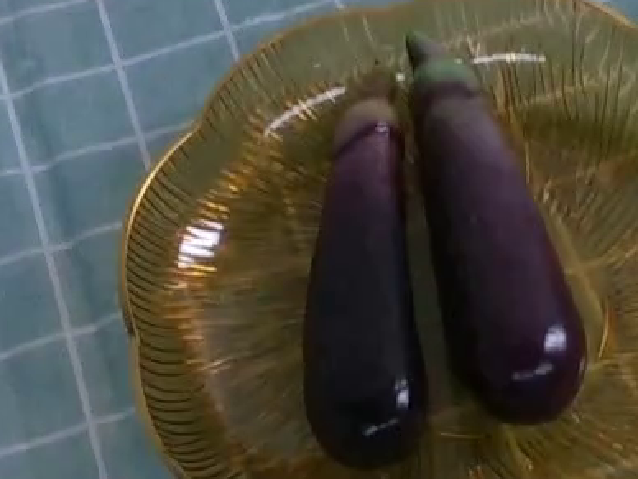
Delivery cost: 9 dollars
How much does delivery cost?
Delivery costs 9 dollars.
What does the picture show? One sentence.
Two dark purple eggplants lie on an amber glass plate on a blue-green surface with a pale grid pattern.
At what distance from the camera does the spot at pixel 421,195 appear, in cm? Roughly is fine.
56 cm
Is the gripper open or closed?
The gripper isn't visible, so I can't tell.
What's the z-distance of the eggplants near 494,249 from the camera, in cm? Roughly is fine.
50 cm
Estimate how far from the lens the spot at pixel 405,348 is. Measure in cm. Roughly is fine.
49 cm
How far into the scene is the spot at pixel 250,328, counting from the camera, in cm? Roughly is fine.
54 cm
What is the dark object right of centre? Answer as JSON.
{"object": "eggplant"}
